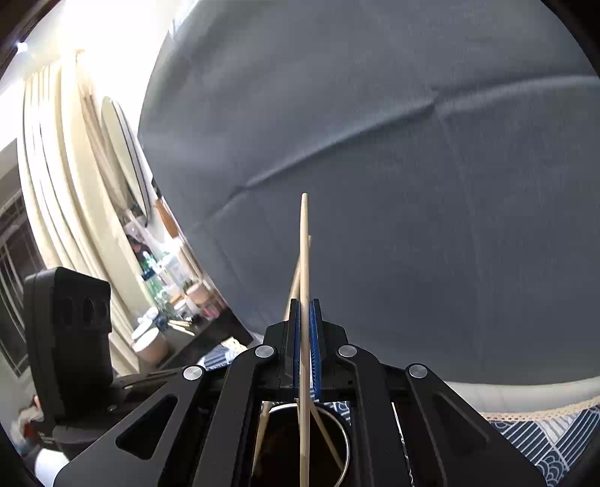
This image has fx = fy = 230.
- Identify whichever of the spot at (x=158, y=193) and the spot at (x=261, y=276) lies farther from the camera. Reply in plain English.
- I think the spot at (x=158, y=193).
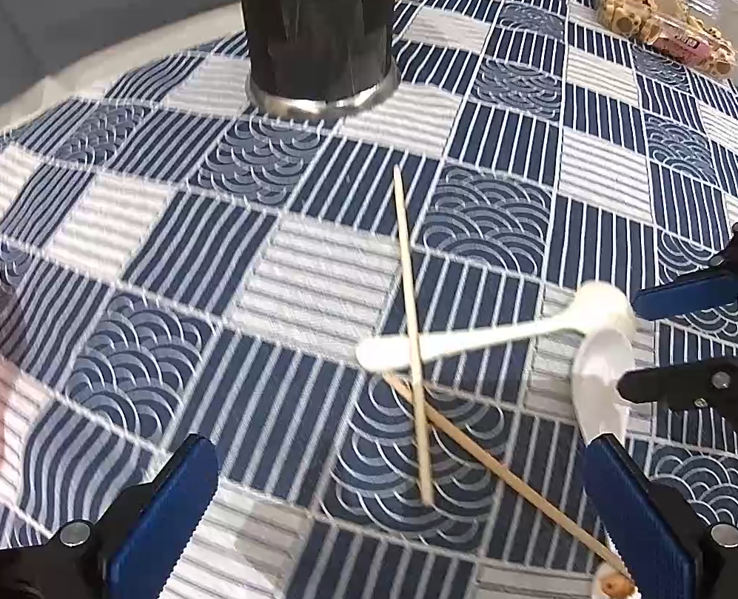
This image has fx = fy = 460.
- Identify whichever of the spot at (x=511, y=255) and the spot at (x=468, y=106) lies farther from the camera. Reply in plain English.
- I think the spot at (x=468, y=106).
